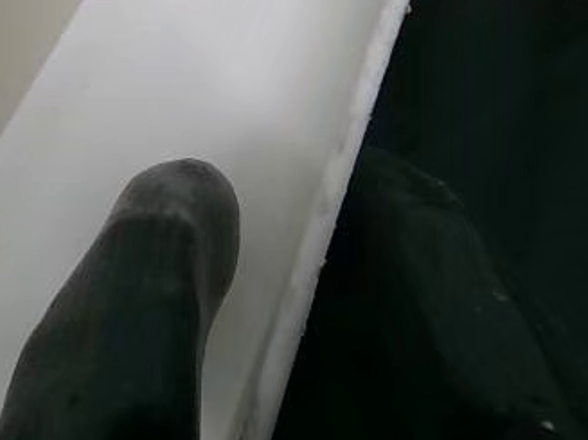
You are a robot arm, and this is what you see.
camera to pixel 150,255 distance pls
roughly 6.7 cm
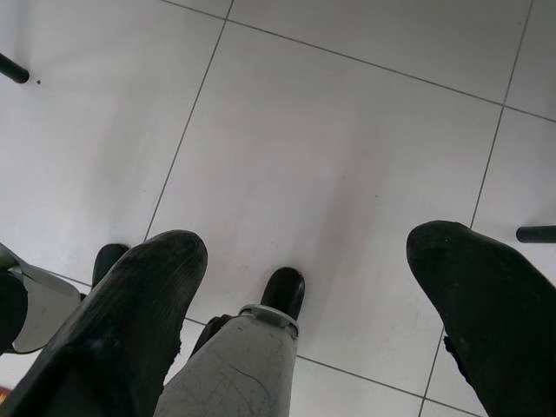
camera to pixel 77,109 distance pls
roughly 69.1 cm
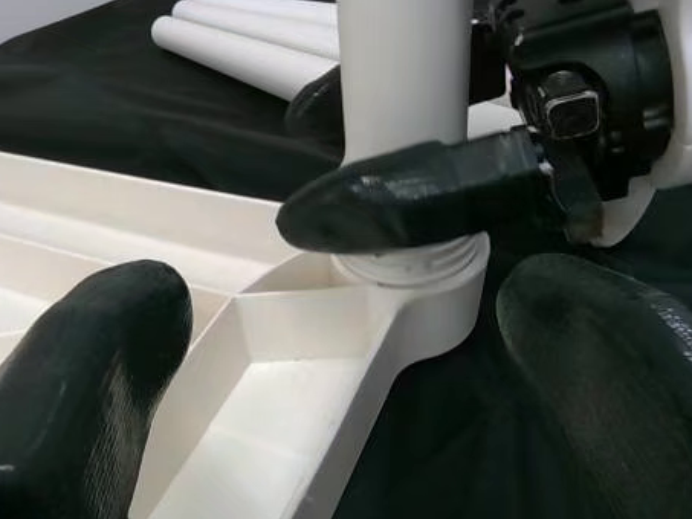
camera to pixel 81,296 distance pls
roughly 8.0 cm
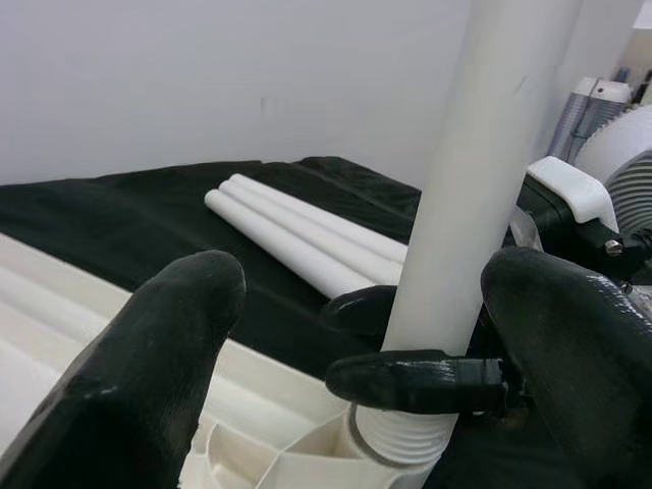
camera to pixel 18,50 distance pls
roughly 40.9 cm
